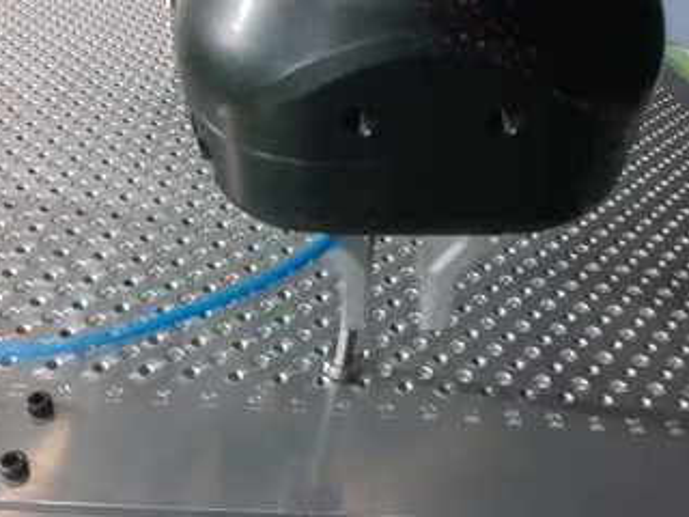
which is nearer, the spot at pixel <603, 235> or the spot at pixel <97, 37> spot at pixel <603, 235>
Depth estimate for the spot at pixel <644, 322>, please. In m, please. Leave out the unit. 0.375
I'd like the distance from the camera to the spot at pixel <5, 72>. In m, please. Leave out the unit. 0.521
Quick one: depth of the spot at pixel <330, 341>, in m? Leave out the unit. 0.328
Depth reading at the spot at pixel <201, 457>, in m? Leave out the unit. 0.264
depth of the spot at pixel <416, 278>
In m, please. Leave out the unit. 0.379
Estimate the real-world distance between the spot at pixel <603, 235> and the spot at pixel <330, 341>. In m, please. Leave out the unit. 0.226
